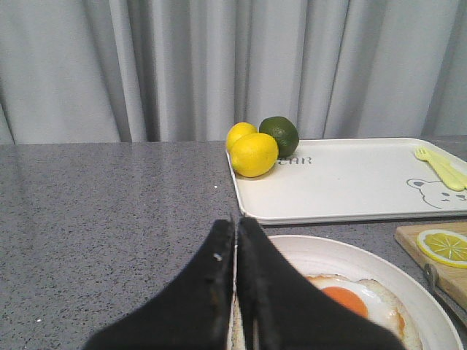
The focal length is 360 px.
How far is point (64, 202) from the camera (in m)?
0.478
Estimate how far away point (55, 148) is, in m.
0.661
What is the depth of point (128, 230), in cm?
41.7
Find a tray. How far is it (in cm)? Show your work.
Location: (354, 179)
Opposite edges: (234, 185), (435, 175)
Span in the image = √((435 − 234)² + (185 − 175)²) = 201 px
Real span ≈ 31.1 cm
Depth = focal length × real span ÷ span in the image = 360 × 31.1 ÷ 201 = 55.7 cm
